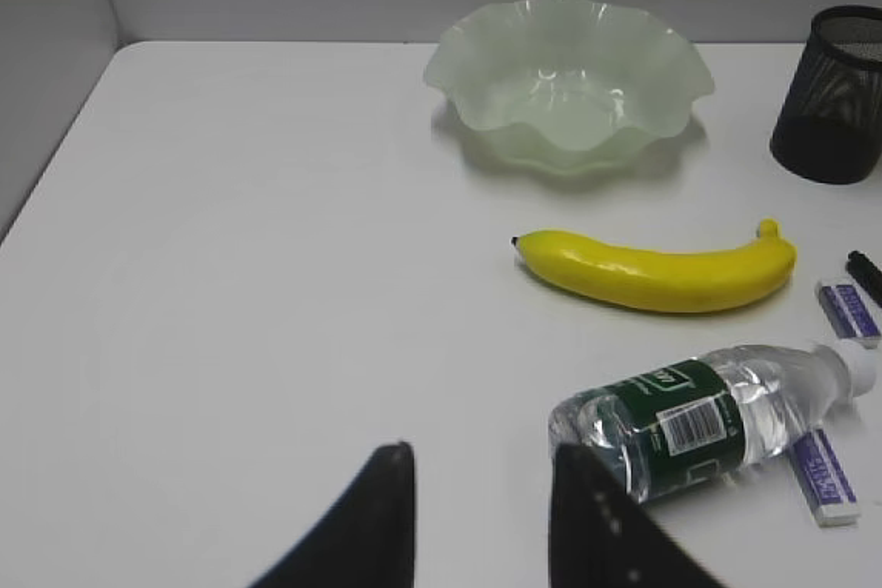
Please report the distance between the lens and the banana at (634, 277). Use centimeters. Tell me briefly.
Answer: The camera sees the banana at (634, 277) at a depth of 45.8 centimeters.
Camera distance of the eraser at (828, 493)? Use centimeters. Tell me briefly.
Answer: The eraser at (828, 493) appears at a camera distance of 38.3 centimeters.
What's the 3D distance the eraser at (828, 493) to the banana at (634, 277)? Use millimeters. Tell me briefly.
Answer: The 3D distance between the eraser at (828, 493) and the banana at (634, 277) comes to 155 millimeters.
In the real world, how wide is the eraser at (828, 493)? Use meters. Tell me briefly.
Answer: A grasp on the eraser at (828, 493) requires a jaw opening of about 0.022 meters.
